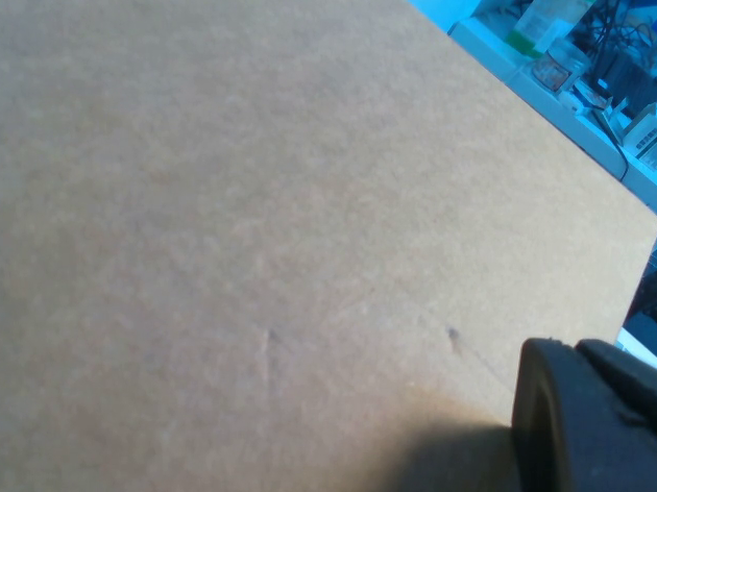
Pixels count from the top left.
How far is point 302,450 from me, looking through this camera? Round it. About 23 centimeters
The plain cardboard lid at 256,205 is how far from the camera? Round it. About 29 centimeters
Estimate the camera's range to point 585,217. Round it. About 41 centimeters
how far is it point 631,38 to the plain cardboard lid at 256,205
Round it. About 203 centimeters
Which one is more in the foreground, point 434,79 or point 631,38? Point 434,79
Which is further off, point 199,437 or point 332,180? Point 332,180
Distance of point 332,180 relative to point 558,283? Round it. About 14 centimeters
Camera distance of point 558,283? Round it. About 35 centimeters
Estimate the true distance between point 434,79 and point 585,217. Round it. About 14 centimeters
